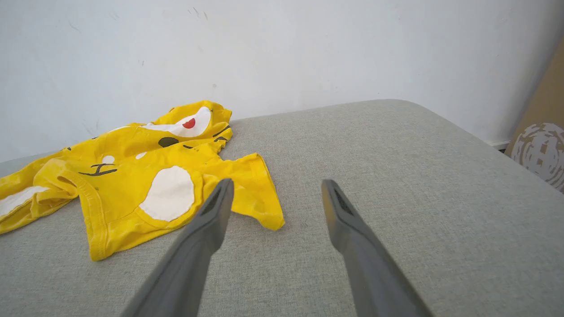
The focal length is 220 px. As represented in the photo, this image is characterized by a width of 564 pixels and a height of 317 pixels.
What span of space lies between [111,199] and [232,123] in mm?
244

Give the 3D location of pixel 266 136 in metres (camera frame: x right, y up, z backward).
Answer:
(-0.025, 0.035, -0.357)

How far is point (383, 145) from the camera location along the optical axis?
0.306m

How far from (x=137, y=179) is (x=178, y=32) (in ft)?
1.256

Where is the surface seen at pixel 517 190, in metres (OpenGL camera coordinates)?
(0.251, -0.034, -0.227)

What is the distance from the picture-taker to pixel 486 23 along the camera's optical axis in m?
0.518

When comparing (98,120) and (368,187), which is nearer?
(368,187)

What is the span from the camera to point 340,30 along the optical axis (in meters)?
0.506

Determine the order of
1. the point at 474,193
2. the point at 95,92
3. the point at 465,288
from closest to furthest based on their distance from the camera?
1. the point at 465,288
2. the point at 474,193
3. the point at 95,92

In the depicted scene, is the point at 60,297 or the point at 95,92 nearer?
the point at 60,297

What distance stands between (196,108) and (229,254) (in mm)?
282

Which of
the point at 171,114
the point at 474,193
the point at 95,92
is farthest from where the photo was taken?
the point at 95,92

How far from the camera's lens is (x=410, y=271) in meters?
0.172

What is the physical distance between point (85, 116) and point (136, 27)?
0.286 m

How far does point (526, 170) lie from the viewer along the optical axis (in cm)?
25.4

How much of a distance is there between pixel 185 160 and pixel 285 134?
0.156m

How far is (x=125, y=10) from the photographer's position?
17.75 inches

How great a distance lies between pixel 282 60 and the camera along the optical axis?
0.534 meters

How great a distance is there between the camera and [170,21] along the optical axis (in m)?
0.470

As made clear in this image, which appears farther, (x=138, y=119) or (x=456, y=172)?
(x=138, y=119)

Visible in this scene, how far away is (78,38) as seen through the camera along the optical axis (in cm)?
46.9

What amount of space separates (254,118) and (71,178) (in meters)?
0.299

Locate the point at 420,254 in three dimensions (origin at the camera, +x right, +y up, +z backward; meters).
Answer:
(0.114, -0.080, -0.181)
